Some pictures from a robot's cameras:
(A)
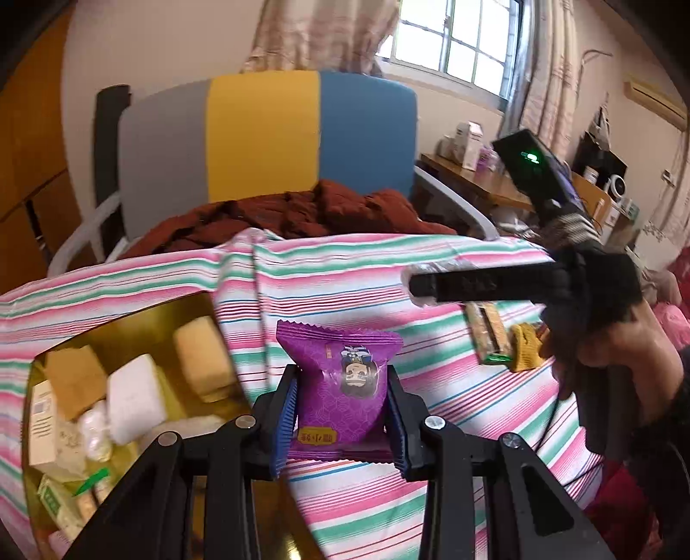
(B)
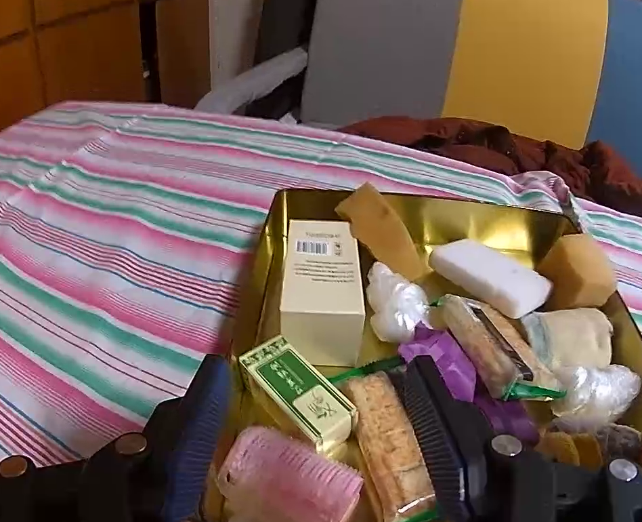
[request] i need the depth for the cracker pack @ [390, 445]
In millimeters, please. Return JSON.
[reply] {"estimate_mm": 201}
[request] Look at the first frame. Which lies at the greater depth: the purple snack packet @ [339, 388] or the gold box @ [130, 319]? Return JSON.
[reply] {"estimate": "gold box"}
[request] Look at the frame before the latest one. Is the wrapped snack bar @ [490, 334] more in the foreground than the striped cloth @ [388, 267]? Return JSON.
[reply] {"estimate": true}
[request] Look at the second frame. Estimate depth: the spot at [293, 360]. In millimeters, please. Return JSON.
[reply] {"estimate_mm": 233}
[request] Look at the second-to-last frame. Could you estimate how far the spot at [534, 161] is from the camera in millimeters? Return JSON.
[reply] {"estimate_mm": 108}
